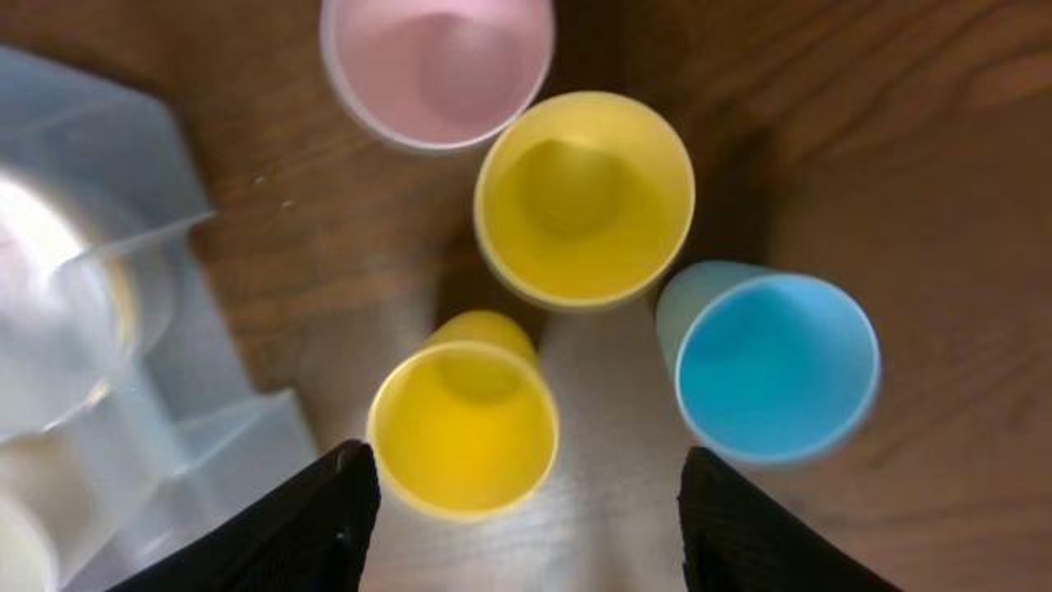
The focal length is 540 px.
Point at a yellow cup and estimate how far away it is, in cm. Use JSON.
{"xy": [585, 180], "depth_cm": 26.5}
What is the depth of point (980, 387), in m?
0.289
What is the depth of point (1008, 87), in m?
0.253
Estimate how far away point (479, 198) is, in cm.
19.1
